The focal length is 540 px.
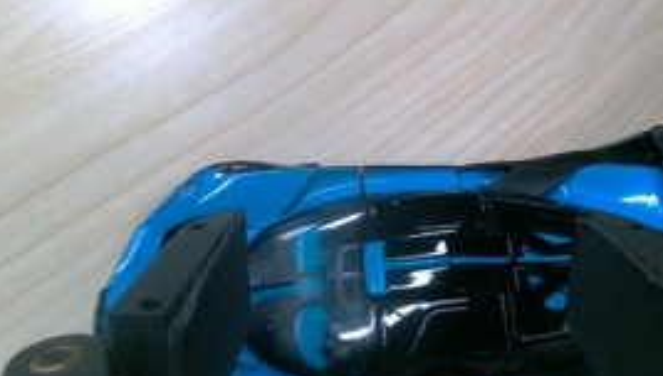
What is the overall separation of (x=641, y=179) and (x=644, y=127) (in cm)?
5.6

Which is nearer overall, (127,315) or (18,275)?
(127,315)

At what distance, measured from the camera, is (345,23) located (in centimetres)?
19.0

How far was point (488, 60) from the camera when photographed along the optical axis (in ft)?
0.605

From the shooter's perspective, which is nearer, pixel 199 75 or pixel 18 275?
pixel 18 275

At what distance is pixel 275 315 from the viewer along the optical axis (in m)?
0.116

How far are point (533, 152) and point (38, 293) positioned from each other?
0.484 feet

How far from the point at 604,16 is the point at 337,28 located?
99mm

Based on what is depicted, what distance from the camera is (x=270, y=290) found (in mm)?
118

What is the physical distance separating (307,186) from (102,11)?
11.1 cm

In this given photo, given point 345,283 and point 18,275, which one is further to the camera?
point 18,275

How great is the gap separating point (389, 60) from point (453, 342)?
106 millimetres

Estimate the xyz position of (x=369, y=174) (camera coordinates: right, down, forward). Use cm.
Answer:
(1.0, -0.3, 13.4)

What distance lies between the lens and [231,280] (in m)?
0.089

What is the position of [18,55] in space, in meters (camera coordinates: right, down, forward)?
(-0.101, -0.043, 0.180)

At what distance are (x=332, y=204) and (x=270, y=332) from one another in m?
0.033

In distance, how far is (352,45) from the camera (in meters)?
0.185

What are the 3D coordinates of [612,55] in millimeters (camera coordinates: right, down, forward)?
(100, -47, 187)

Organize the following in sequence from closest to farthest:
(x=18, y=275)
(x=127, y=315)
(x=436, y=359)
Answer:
(x=127, y=315), (x=436, y=359), (x=18, y=275)

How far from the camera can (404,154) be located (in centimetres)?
16.5

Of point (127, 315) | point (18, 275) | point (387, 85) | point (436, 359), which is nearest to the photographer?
point (127, 315)

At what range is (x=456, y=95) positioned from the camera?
0.579 ft

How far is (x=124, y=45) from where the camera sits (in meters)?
0.183
